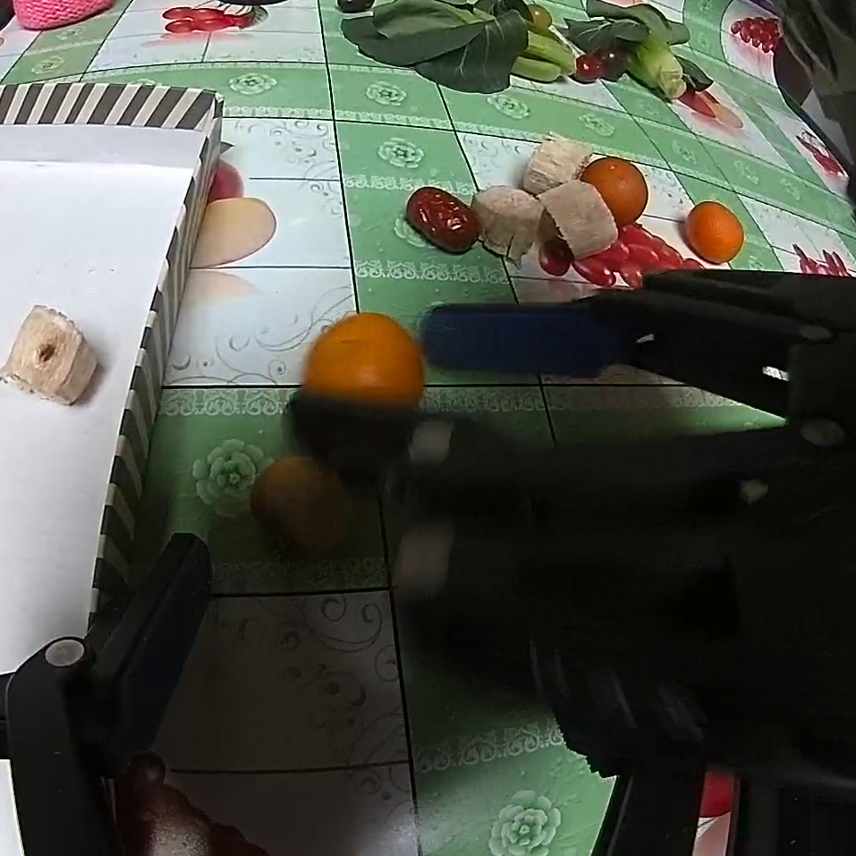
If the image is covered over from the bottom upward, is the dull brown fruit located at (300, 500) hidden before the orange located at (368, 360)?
yes
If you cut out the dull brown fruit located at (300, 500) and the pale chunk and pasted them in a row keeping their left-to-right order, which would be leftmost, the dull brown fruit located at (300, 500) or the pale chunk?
the pale chunk
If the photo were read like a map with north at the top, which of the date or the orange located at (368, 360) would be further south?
the orange
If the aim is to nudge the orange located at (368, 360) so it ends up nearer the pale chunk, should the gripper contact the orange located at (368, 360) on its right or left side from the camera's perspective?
right
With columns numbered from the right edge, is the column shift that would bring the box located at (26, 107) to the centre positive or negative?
negative
